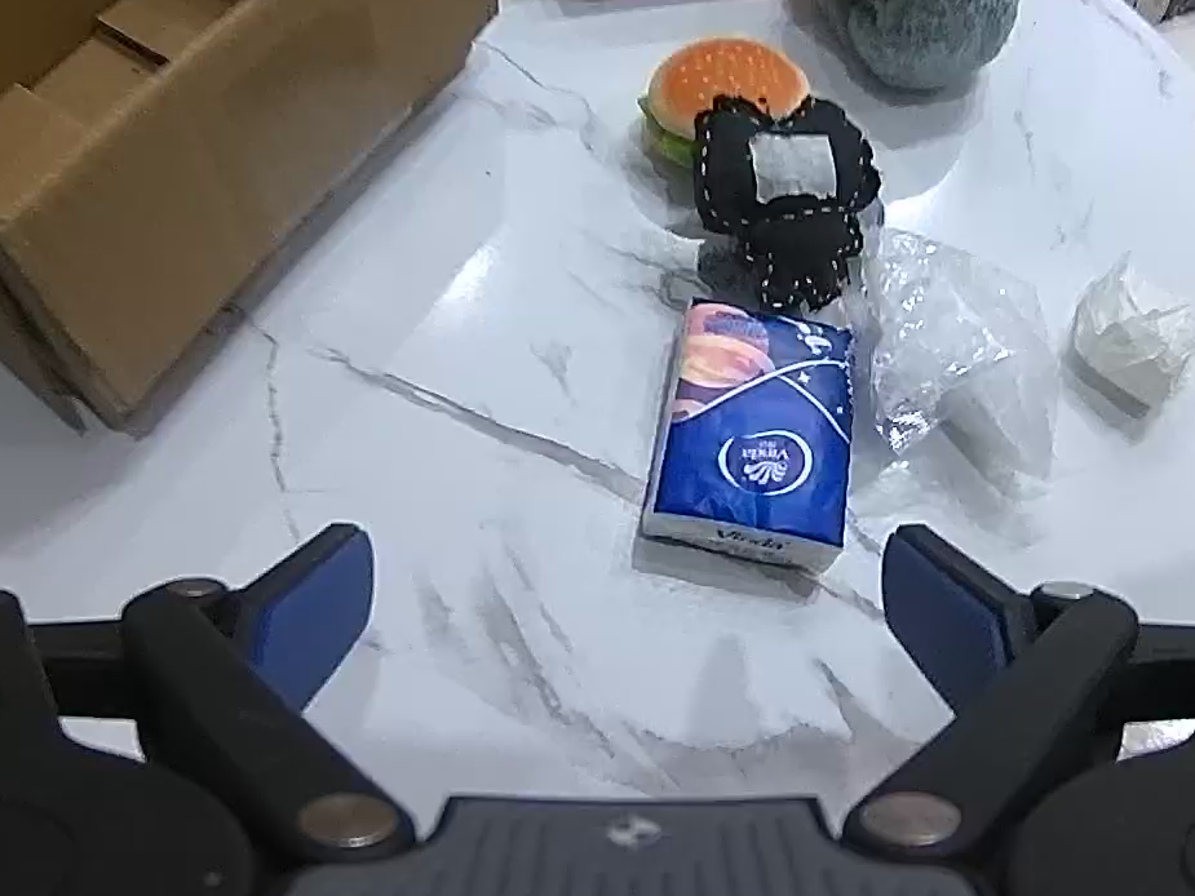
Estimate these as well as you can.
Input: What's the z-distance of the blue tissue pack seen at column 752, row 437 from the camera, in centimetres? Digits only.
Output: 25.5
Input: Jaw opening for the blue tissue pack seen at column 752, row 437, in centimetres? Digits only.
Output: 5.4
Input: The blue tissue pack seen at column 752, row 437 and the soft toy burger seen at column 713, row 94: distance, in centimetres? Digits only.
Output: 12.5
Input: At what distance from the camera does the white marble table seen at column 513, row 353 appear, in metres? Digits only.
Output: 0.291
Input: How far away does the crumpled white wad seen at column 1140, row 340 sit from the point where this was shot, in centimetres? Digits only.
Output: 28.5
